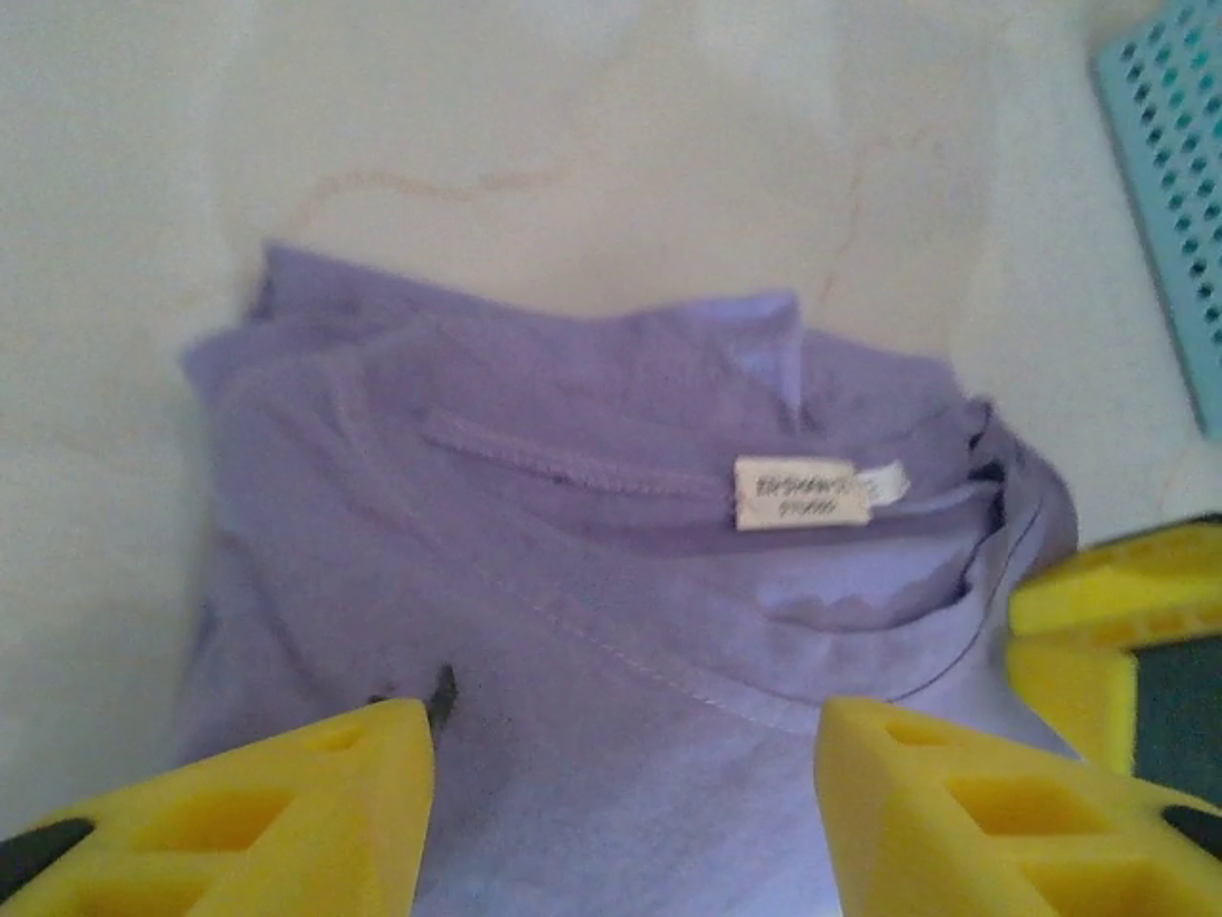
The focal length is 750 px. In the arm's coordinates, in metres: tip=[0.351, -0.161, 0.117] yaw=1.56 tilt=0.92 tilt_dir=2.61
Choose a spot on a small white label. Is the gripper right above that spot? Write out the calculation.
Small white label: pixel (783, 491)
Where the gripper would land: (450, 724)
Offset right in the picture ≈ 0.079 m
Offset up in the picture ≈ 0.054 m
Picture right, in the arm's axes = (cos(yaw), sin(yaw)) = (cos(1.56), sin(1.56)) = (0.011, 1.000)
Picture up, in the arm's axes = (-sin(yaw), cos(yaw)) = (-1.000, 0.011)
Move = offset right · picture right + offset up · picture up = 0.079 · (0.011, 1.000) + 0.054 · (-1.000, 0.011) = (-0.053, 0.080) m
Target = tip + move = (0.351, -0.161) + (-0.053, 0.080) = (0.298, -0.081) m
Length of the move = √((-0.053)² + 0.080²) = 0.096 m
Lined up (within 0.02 m)? 0.096 ≥ 0.02, so no
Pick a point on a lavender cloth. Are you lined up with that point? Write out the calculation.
Lavender cloth: pixel (485, 488)
Where the gripper would land: (450, 724)
Offset right in the picture ≈ 0.006 m
Offset up in the picture ≈ 0.048 m
Picture right, in the arm's axes = (cos(yaw), sin(yaw)) = (cos(1.56), sin(1.56)) = (0.011, 1.000)
Picture up, in the arm's axes = (-sin(yaw), cos(yaw)) = (-1.000, 0.011)
Move = offset right · picture right + offset up · picture up = 0.006 · (0.011, 1.000) + 0.048 · (-1.000, 0.011) = (-0.048, 0.007) m
Target = tip + move = (0.351, -0.161) + (-0.048, 0.007) = (0.303, -0.154) m
Length of the move = √((-0.048)² + 0.007²) = 0.049 m
Lined up (within 0.02 m)? 0.049 ≥ 0.02, so no
